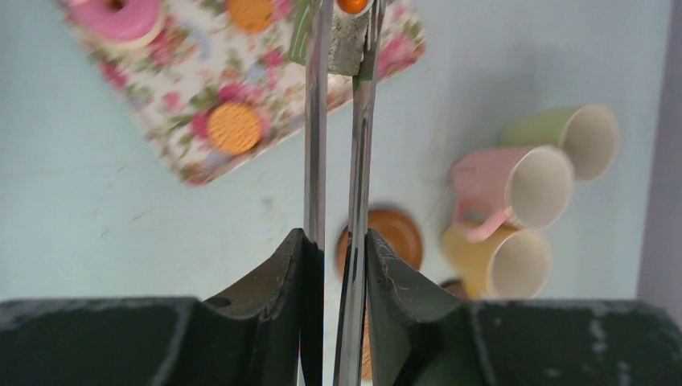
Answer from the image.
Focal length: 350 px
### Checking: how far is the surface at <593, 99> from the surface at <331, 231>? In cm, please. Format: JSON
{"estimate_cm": 42.1}

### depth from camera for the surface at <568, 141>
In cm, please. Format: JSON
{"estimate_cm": 40.6}

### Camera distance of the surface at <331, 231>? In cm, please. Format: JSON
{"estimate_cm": 39.1}

